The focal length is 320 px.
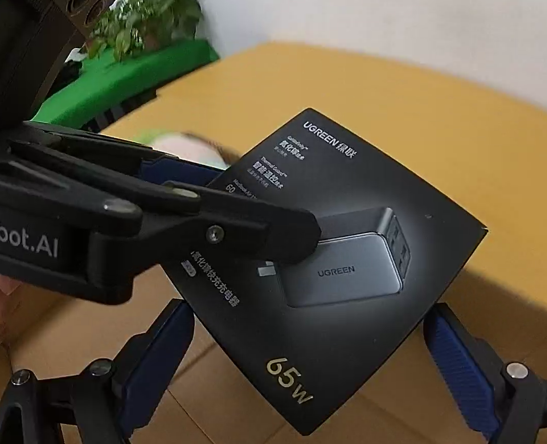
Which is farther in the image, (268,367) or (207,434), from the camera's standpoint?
(207,434)

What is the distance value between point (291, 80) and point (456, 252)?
565 mm

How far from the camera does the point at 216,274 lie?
118 millimetres

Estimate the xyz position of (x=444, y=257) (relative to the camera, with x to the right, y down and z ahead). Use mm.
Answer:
(60, 13, 99)

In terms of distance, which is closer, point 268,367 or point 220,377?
point 268,367

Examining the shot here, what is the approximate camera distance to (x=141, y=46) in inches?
40.21

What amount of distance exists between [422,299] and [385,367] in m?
0.132

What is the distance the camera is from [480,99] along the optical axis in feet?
1.458

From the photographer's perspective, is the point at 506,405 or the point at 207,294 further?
the point at 207,294

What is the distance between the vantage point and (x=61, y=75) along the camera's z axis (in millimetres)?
1098

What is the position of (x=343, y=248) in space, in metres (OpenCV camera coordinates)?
(0.023, 0.009, 0.100)

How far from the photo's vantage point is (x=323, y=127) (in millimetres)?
134

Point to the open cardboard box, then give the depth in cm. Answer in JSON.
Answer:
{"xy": [229, 432], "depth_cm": 18.7}

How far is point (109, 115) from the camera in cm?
102.3

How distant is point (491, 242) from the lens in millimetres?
254

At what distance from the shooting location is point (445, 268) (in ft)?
0.321

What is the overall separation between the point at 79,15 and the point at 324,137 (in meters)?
0.111

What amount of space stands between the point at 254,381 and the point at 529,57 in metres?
0.654
